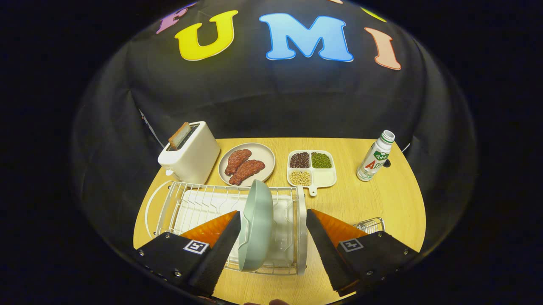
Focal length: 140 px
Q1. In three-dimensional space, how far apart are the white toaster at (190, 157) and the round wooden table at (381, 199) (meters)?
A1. Roughly 0.60m

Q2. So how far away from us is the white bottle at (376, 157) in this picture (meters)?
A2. Roughly 0.30m

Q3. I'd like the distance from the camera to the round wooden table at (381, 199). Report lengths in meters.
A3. Roughly 0.32m

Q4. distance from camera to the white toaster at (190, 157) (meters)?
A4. Roughly 0.36m

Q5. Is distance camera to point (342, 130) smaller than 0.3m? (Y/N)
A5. N

